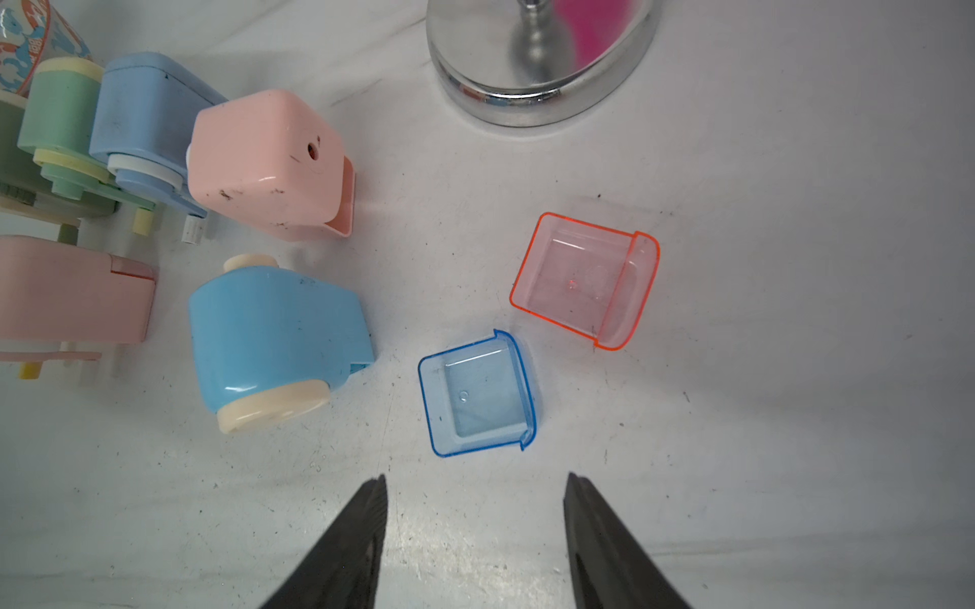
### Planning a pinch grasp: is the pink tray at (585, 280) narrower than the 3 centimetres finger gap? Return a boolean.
false

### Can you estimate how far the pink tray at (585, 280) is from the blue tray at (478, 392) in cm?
8.8

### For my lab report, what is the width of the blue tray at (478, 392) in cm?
6.7

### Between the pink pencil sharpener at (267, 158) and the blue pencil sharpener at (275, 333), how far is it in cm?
8.2

